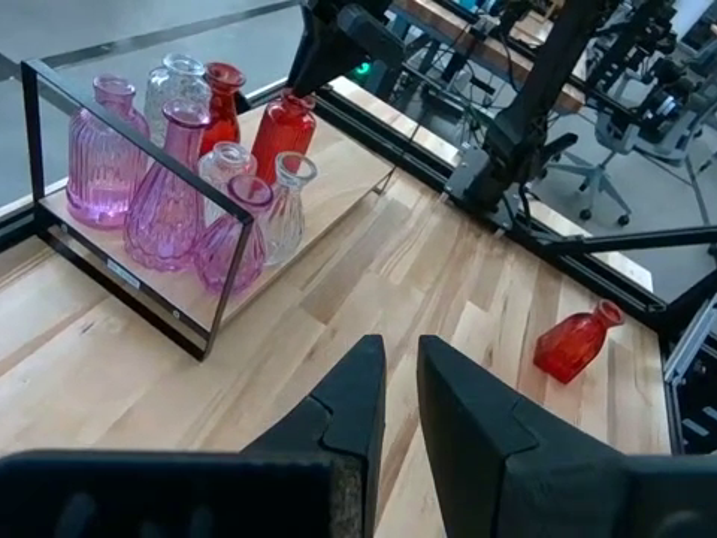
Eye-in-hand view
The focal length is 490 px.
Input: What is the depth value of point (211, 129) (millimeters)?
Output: 525mm
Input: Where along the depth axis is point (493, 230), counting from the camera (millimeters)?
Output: 792mm
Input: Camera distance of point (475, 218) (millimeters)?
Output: 797mm
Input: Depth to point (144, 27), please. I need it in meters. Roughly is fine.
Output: 2.53m
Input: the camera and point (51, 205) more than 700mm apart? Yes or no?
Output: No
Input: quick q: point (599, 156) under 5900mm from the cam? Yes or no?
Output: Yes
